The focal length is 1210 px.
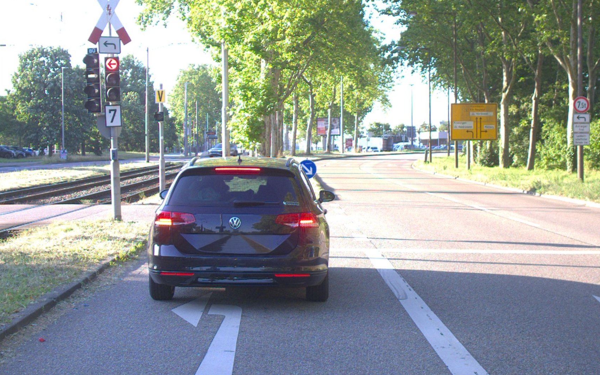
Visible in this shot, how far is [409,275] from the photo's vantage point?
1503cm

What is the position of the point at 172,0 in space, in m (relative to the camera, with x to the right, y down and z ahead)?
(-7.26, -10.60, 68.99)

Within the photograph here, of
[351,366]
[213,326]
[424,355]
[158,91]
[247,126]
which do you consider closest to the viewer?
[351,366]

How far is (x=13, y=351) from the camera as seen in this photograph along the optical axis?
361 inches

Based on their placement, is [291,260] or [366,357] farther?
[291,260]

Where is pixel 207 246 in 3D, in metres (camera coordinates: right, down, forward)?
(-0.87, 0.55, 11.34)

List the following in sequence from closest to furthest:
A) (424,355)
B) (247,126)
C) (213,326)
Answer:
(424,355), (213,326), (247,126)

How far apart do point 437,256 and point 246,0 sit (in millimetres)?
27502

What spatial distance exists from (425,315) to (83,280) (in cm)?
401

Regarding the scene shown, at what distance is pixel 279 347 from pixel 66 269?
16.9 ft

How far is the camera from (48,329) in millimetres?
10369

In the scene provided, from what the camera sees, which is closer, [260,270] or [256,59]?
[260,270]

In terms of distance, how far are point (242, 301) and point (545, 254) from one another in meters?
7.70

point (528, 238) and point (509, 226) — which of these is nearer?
point (528, 238)

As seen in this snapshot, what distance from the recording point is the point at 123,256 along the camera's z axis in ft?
52.3

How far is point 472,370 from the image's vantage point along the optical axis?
28.4 ft

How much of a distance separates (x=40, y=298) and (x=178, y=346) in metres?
2.41

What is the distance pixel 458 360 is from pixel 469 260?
8.15 meters

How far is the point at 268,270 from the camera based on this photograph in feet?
36.8

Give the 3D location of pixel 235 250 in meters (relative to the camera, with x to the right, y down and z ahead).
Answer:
(-0.60, 0.58, 11.28)

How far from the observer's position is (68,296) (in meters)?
11.9

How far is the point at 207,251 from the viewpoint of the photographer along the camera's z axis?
11301mm

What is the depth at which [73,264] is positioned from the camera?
47.9ft
